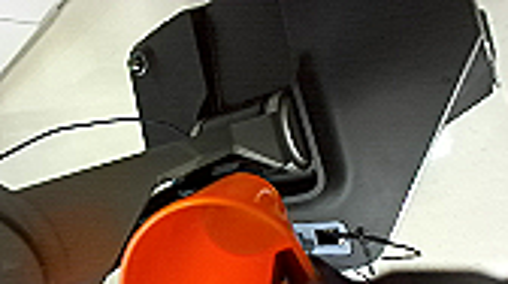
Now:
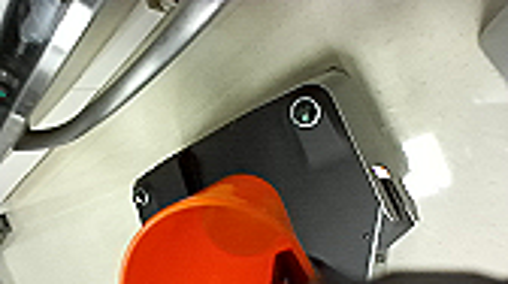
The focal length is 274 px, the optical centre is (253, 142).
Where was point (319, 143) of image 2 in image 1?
out of view
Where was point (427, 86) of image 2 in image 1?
out of view
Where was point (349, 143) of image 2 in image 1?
out of view
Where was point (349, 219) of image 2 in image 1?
[426, 60]
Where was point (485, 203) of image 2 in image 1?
out of view
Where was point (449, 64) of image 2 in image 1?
out of view
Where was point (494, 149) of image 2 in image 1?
out of view
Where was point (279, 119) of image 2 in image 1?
out of view
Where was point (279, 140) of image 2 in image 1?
out of view
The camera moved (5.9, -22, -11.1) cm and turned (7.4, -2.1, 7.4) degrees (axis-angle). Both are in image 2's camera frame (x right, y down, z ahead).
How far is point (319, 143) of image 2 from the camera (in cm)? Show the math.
Same point in image 1: out of view, so can't triangulate
Depth ≈ 48.5 cm
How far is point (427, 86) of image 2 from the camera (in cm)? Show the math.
Same point in image 1: out of view, so can't triangulate
Depth ≈ 63.2 cm
